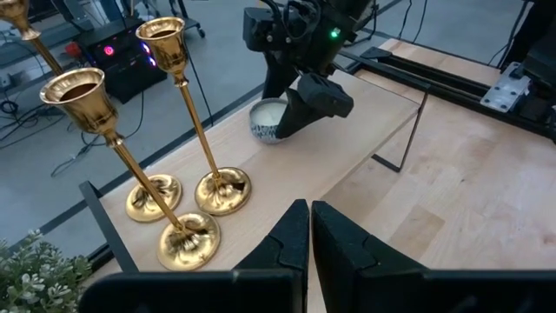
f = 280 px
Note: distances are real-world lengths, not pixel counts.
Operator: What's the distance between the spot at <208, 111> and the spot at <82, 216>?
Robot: Close to 100.4 cm.
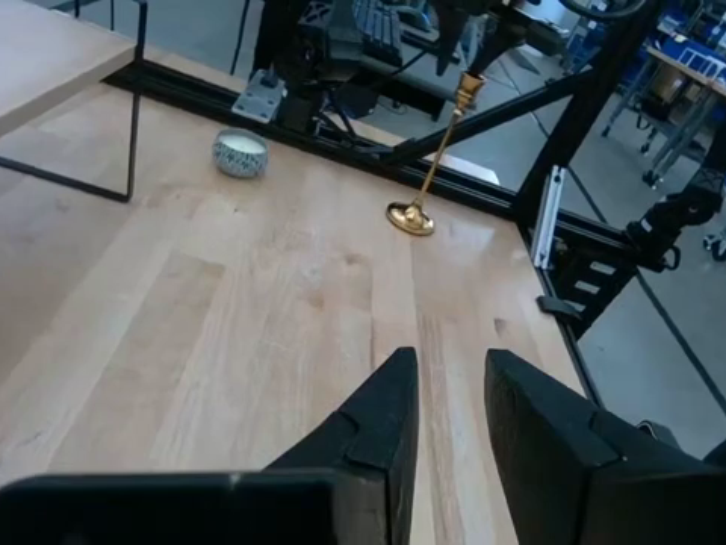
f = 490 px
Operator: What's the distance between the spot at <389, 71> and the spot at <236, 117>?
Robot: Close to 39.3 cm.
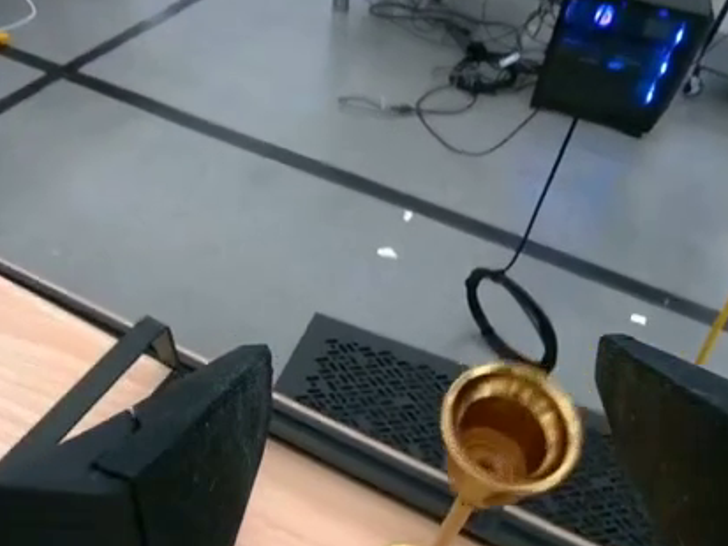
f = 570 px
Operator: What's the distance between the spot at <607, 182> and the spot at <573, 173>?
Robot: Close to 11.6 cm.
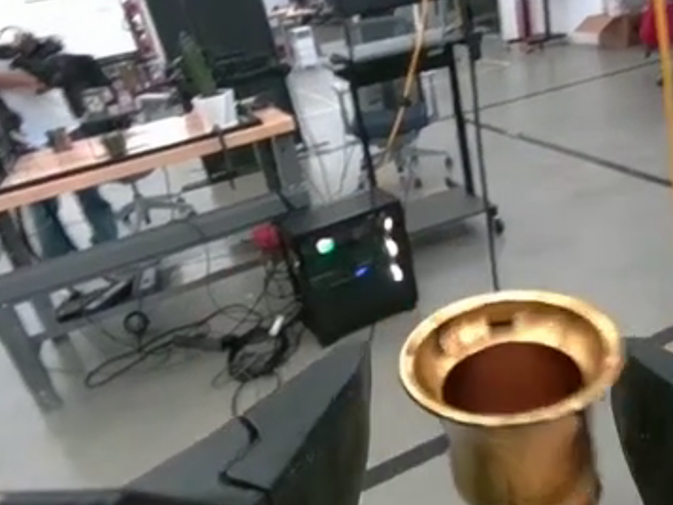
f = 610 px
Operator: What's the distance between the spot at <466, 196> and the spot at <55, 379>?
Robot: Close to 207.4 cm.
